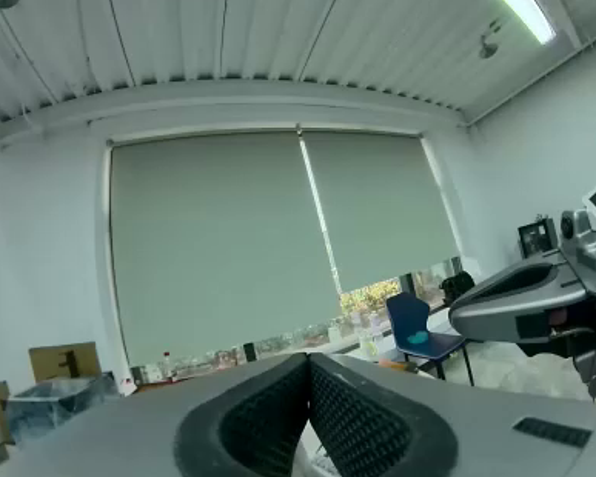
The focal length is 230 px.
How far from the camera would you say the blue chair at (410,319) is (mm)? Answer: around 1977 mm
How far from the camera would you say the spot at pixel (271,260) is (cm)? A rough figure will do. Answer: around 208 cm
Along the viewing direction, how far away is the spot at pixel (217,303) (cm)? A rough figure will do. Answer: around 187 cm
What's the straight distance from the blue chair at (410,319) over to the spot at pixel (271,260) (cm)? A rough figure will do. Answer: around 140 cm
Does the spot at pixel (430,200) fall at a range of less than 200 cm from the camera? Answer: no
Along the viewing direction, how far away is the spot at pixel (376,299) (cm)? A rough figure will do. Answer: around 251 cm
